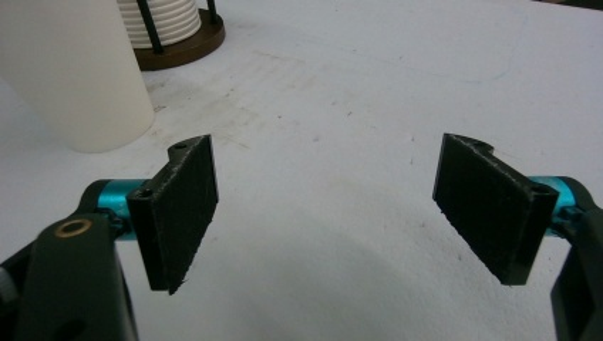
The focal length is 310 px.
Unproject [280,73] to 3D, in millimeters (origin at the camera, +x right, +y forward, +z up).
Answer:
(-15, 233, 73)

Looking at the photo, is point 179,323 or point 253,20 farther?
point 253,20

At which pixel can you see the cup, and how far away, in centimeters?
[71, 70], 14.4 centimeters

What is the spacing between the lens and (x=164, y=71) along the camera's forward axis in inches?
9.50

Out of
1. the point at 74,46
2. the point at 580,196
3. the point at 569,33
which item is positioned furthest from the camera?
the point at 569,33

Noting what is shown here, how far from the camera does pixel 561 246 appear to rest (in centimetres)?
12.2

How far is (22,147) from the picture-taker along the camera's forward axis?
7.25 inches

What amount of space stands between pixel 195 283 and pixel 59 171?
11.2 centimetres

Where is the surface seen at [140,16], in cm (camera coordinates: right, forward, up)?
(-11.8, 22.6, 11.3)

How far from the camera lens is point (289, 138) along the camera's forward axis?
18.1 centimetres

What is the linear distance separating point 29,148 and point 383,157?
0.681 ft

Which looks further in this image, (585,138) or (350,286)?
(585,138)

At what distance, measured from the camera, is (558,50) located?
245mm

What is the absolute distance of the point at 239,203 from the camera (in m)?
0.15

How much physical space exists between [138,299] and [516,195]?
13.1 cm

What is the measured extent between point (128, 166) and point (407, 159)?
152 millimetres

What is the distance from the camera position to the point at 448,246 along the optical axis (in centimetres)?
13.0

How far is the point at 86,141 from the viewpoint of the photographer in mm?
172
